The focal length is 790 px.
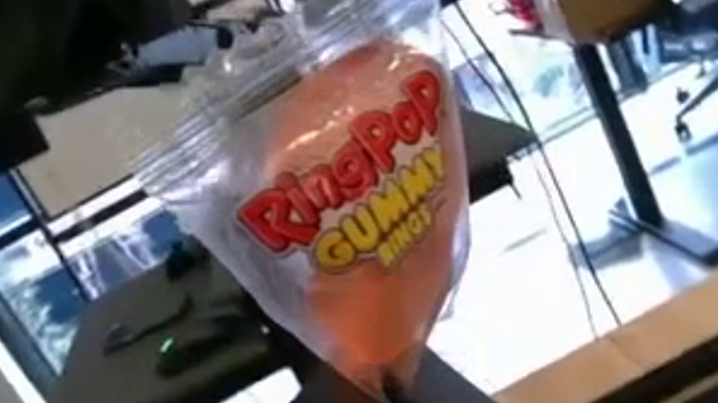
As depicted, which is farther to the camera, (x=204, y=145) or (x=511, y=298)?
(x=511, y=298)

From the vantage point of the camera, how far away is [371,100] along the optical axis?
0.293 feet

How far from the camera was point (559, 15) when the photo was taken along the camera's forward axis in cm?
227.6

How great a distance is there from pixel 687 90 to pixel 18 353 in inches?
126.90

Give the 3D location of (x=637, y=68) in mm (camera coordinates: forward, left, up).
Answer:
(3626, -1242, 595)

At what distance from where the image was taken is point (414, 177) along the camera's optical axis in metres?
0.090

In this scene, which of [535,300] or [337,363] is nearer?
[337,363]

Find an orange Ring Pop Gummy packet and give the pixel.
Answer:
[346,215]

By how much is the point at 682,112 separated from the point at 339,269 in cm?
358.8

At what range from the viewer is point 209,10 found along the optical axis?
1.047 ft

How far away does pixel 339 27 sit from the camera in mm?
93

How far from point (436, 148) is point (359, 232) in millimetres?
13

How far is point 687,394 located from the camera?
64.9 centimetres

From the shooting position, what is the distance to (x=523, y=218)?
328.3 cm

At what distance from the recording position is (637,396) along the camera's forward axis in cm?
67.2

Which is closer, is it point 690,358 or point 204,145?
point 204,145

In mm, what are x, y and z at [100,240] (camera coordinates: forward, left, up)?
(3315, 1123, -167)

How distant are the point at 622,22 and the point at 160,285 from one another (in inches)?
59.19
